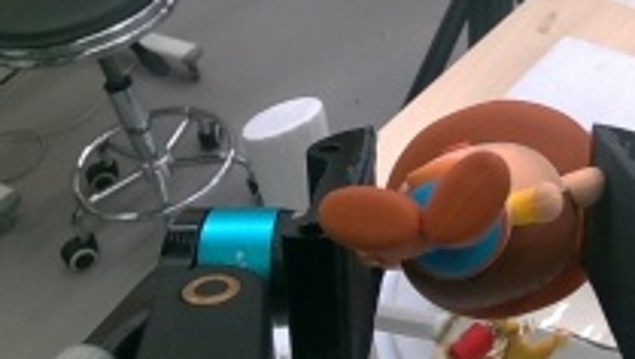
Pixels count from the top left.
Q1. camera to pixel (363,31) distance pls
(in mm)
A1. Around 1792 millimeters.

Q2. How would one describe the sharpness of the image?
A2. The image is somewhat soft and lacks fine detail.

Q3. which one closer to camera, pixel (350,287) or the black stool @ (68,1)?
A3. Pixel (350,287).

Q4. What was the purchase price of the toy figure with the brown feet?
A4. The purchase price of the figure cannot be determined from the photo.

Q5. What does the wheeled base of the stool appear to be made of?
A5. Shiny, chrome-like metal

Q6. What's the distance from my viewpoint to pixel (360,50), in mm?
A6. Around 1731 millimeters.

